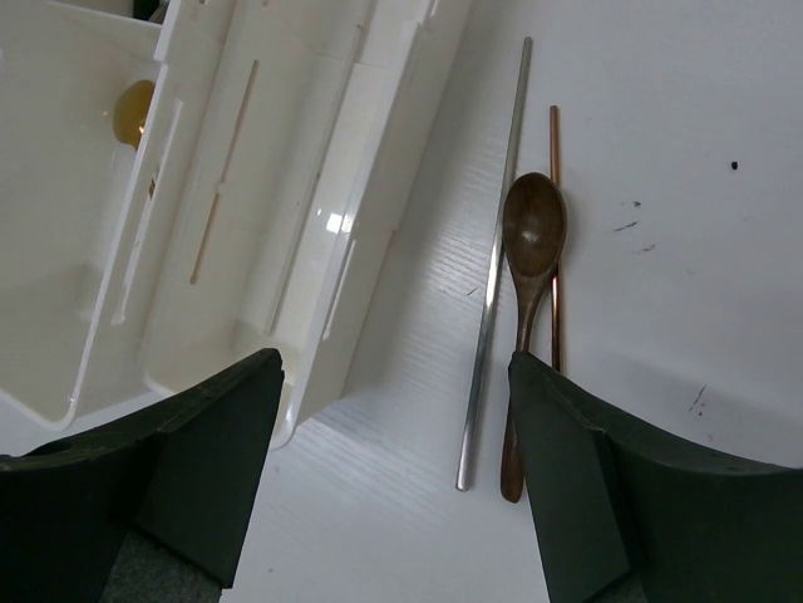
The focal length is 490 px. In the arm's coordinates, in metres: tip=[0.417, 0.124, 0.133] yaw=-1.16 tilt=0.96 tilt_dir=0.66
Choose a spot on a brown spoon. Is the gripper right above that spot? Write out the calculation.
Brown spoon: at (533, 226)
Going straight down, the gripper lands at: (474, 345)
Error right in the image: about 0.032 m
Error up in the image: about 0.057 m
Image right, in the arm's axes = (cos(yaw), sin(yaw)) = (cos(-1.16), sin(-1.16)) = (0.399, -0.917)
Image up, in the arm's axes = (-sin(yaw), cos(yaw)) = (0.917, 0.399)
Move = error right * image right + error up * image up = 0.032 * (0.399, -0.917) + 0.057 * (0.917, 0.399) = (0.065, -0.007) m
Target = tip + move = (0.417, 0.124) + (0.065, -0.007) = (0.482, 0.117) m
Distance to move = sqrt(0.065^2 + (-0.007)^2) = 0.065 m
Lined up (within 0.02 m)? 0.065 >= 0.02, so no
